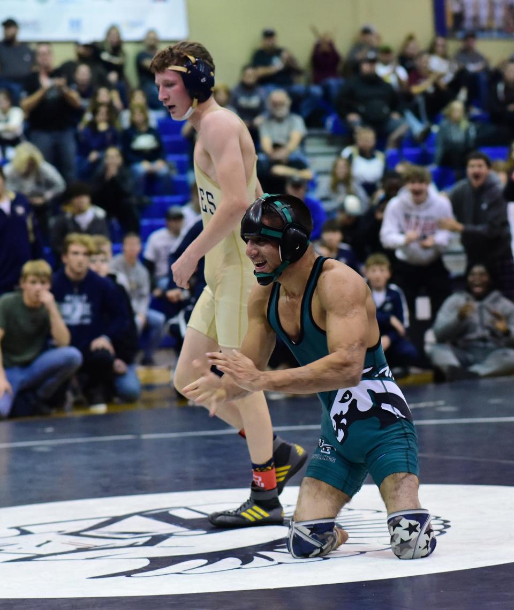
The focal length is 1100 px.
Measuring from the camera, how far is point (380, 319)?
8.48 meters

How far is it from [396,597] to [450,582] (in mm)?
205

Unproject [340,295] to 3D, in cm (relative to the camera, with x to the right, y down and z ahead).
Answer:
(23, -3, 310)

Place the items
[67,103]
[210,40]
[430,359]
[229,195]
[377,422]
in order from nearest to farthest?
[377,422], [229,195], [430,359], [67,103], [210,40]

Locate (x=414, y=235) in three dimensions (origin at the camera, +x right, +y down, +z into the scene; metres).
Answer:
(1.28, -0.56, 8.96)

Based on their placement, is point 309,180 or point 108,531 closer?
point 108,531

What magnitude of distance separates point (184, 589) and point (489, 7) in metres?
15.6

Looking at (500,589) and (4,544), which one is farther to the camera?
(4,544)

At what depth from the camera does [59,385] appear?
789 centimetres

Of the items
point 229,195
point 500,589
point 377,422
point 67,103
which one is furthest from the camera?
point 67,103

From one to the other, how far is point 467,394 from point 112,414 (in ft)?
7.84

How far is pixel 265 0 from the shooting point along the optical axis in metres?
15.6

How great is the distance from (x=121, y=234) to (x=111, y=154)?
2.71ft

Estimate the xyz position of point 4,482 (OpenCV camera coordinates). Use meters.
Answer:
(-1.15, 0.81, 5.03)

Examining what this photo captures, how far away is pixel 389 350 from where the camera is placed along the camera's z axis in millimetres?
8672

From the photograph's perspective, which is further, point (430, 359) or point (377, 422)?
point (430, 359)

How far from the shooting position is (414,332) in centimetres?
923

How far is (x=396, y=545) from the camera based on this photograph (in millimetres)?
3051

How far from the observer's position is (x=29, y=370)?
7742 millimetres

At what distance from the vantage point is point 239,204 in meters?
3.82

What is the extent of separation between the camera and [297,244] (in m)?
3.16

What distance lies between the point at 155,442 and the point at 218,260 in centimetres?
224

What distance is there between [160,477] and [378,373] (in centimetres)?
191
